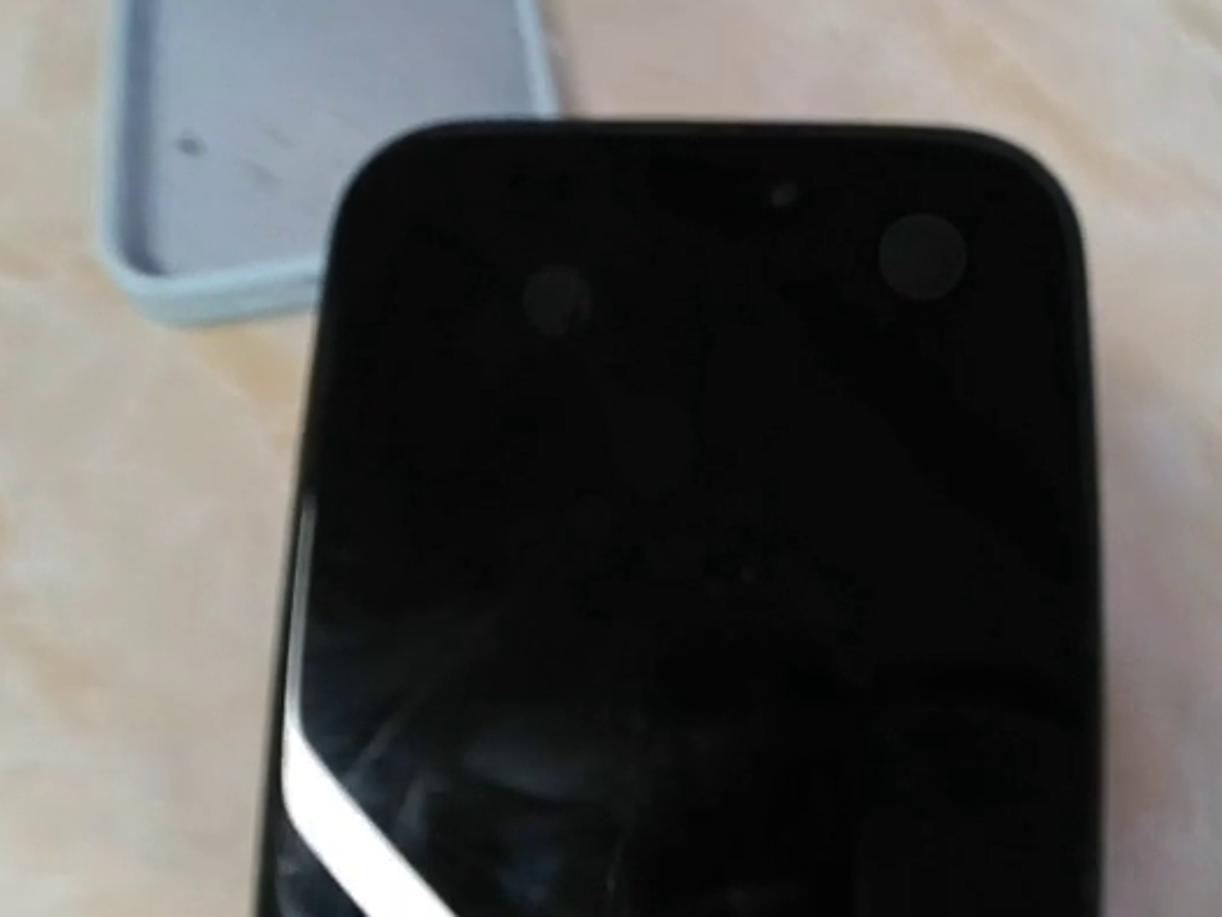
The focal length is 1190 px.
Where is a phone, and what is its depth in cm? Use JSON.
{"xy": [687, 664], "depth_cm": 9.8}
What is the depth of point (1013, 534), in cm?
9.8
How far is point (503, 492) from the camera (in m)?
0.103
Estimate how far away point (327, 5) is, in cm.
21.1
